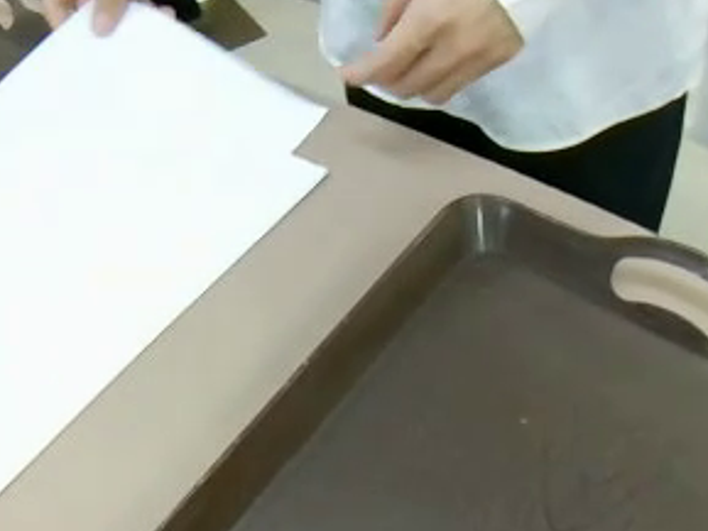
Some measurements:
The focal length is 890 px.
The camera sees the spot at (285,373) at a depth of 49.6 cm.
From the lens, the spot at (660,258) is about 47.4 cm away.
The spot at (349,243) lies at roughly 55.2 cm from the camera.
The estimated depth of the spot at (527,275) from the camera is 51.1 cm.
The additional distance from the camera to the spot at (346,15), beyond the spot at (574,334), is 25.9 cm.
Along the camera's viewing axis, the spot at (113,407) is 49.7 cm out.
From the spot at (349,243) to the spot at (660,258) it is 19.0 cm.
